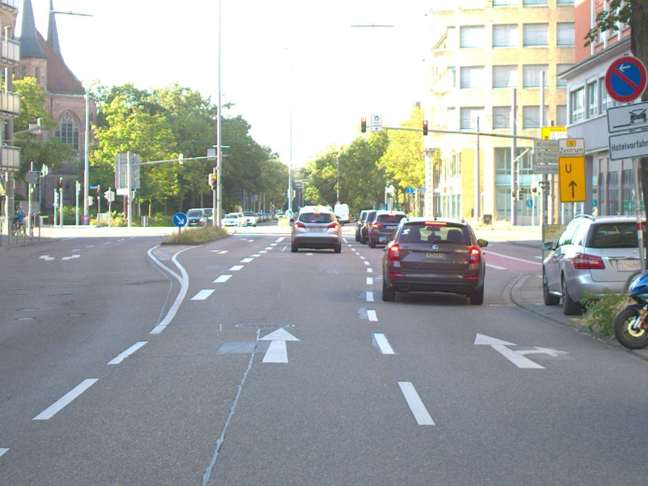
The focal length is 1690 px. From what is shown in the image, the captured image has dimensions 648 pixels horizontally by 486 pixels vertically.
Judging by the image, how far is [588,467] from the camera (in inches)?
393

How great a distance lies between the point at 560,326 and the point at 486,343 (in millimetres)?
3198

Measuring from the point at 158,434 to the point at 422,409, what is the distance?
2292 mm

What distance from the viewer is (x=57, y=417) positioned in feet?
40.1

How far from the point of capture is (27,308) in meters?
27.1

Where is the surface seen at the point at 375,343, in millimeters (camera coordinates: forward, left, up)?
(18735, -572, -1102)

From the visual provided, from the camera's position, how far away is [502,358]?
17.1 metres

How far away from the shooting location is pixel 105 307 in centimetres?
2651

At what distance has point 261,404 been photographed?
12740 mm

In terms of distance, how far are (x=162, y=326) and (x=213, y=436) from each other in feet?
34.8

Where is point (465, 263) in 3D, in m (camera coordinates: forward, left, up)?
(27.57, -2.32, -0.33)

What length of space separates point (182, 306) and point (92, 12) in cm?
3697

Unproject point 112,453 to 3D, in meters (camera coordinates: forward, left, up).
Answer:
(10.31, 1.29, -1.28)

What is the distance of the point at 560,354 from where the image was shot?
17.8m

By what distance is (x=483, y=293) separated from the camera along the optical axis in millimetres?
27767

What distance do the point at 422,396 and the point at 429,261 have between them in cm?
1418

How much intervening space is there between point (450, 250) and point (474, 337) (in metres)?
7.50

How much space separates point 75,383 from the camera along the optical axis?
14.7 meters
